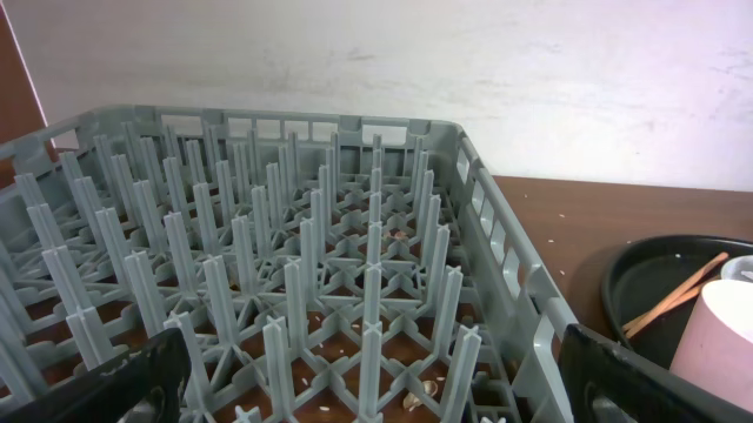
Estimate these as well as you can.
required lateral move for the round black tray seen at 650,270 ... right
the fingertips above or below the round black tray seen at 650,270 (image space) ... below
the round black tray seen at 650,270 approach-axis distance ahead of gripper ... 27.5 cm
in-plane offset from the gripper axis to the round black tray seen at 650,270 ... right 29.8 cm, down 16.8 cm
